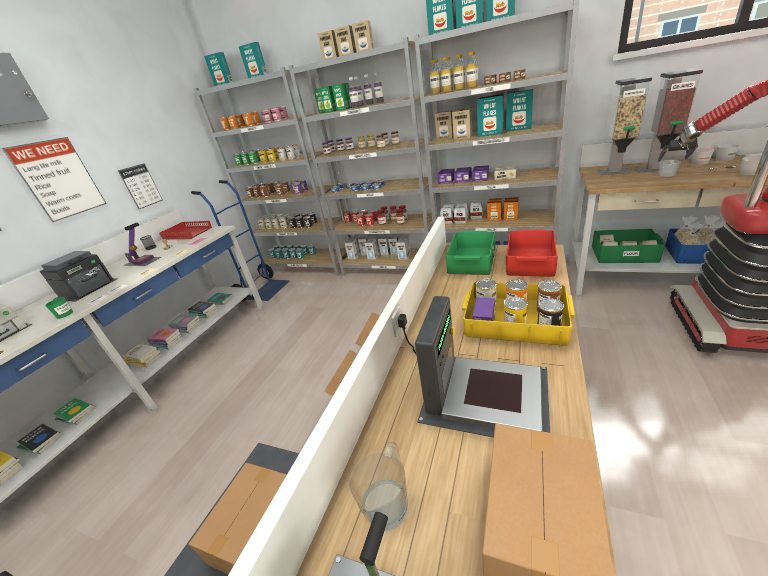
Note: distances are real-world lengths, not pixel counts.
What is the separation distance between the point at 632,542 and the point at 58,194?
3.72 meters

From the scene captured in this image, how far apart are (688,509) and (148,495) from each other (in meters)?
2.58

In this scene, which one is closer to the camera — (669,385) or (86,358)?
(669,385)

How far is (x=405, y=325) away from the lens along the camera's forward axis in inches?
46.99

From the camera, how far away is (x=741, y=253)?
1.84 m

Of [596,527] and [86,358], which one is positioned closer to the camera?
[596,527]

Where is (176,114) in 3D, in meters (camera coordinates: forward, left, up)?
(3.104, 1.875, 1.568)

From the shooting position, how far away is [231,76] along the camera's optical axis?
3.25 m

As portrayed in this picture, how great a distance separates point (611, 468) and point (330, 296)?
8.222 ft

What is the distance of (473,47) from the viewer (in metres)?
2.61

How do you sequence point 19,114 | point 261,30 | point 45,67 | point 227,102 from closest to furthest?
point 19,114 → point 45,67 → point 261,30 → point 227,102

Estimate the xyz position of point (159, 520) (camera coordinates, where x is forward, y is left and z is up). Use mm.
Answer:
(1737, 1135, -1175)

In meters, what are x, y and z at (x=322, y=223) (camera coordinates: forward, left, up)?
(3.447, 0.617, 0.647)

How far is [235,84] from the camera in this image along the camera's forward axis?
298.2 centimetres

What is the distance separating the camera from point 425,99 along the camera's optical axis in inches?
100.15

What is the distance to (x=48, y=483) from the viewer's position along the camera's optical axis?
6.694 ft

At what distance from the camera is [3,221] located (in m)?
2.10

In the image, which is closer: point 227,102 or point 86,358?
point 86,358

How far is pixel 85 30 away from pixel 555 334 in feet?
11.79

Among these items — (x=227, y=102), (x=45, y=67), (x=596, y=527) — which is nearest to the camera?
(x=596, y=527)

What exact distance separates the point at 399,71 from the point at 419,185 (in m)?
0.93

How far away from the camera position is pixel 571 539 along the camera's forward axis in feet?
1.85

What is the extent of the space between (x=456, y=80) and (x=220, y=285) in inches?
115.41
